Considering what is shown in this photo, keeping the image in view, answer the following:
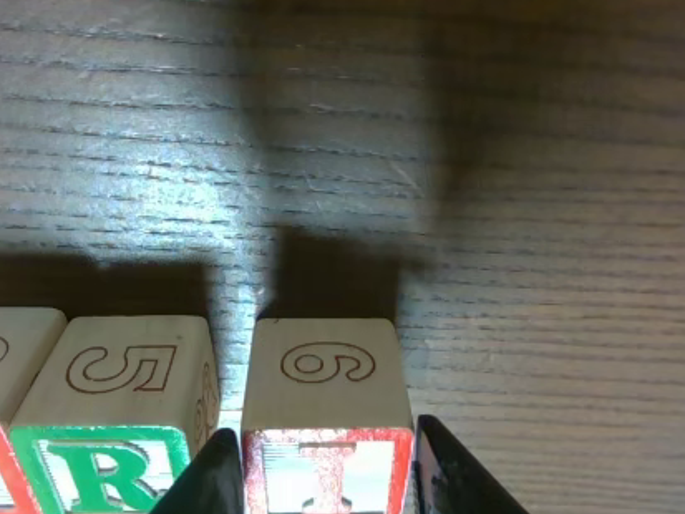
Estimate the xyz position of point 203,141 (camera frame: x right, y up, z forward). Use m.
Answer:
(-0.024, 0.020, 0.093)

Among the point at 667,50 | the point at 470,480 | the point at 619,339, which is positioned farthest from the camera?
the point at 619,339

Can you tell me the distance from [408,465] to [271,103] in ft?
0.219

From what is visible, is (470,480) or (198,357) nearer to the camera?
(470,480)

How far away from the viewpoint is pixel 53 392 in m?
0.093

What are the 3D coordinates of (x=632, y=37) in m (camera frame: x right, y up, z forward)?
(0.046, 0.035, 0.089)

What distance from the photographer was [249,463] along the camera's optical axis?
92 millimetres

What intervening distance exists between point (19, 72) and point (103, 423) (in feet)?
0.195

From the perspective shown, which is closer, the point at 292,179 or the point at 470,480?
the point at 470,480

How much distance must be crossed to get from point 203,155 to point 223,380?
0.177ft

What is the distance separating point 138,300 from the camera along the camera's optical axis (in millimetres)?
110

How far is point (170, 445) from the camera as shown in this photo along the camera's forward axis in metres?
0.089

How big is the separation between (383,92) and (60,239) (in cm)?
6.7

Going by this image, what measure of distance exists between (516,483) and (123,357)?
0.109 meters

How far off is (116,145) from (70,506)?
0.067m

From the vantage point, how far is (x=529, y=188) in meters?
0.101

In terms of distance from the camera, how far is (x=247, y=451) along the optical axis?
9.0 cm

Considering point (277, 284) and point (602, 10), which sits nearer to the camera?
point (602, 10)

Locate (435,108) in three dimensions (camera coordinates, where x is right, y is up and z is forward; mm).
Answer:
(16, 25, 93)

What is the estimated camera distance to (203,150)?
94 mm

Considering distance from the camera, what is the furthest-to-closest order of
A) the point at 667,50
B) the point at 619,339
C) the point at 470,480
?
1. the point at 619,339
2. the point at 667,50
3. the point at 470,480

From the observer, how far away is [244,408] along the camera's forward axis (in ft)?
0.303

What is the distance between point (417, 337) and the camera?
11.8 cm
